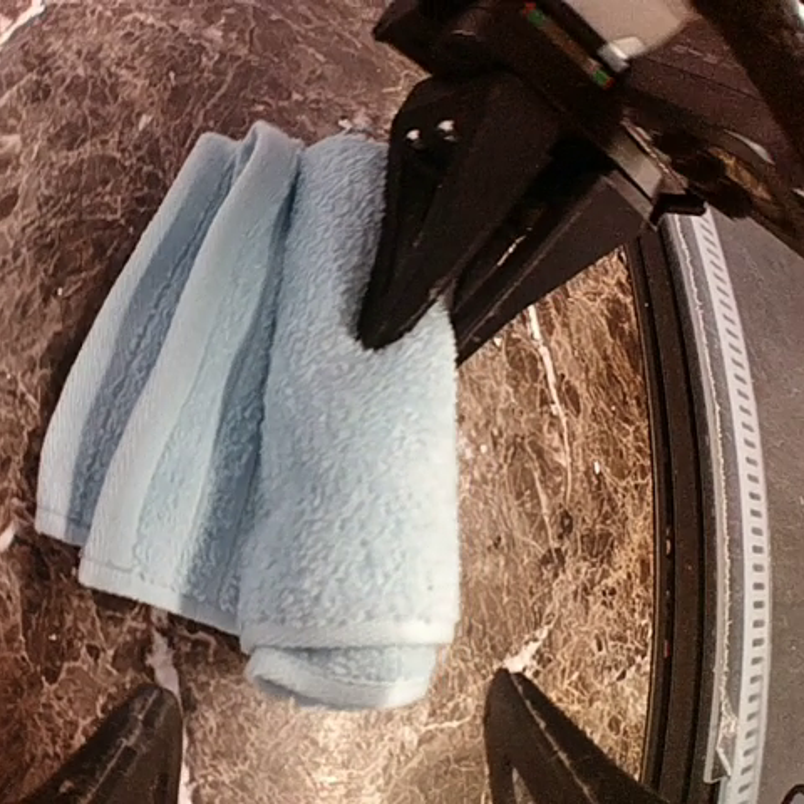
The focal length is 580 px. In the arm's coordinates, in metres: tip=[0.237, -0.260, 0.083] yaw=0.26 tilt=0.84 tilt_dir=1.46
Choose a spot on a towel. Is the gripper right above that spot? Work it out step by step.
Towel: pixel (252, 469)
Going straight down, the gripper lands at: (298, 693)
Gap right in the image ≈ -0.004 m
Gap up in the image ≈ 0.055 m
Image right, in the arm's axes = (cos(yaw), sin(yaw)) = (cos(0.26), sin(0.26)) = (0.966, 0.257)
Image up, in the arm's axes = (-sin(yaw), cos(yaw)) = (-0.257, 0.966)
Move = gap right * image right + gap up * image up = -0.004 * (0.966, 0.257) + 0.055 * (-0.257, 0.966) = (-0.018, 0.052) m
Target = tip + move = (0.237, -0.260) + (-0.018, 0.052) = (0.219, -0.208) m
Length of the move = sqrt((-0.018)^2 + 0.052^2) = 0.055 m
Lined up (within 0.02 m)? 0.055 >= 0.02, so no
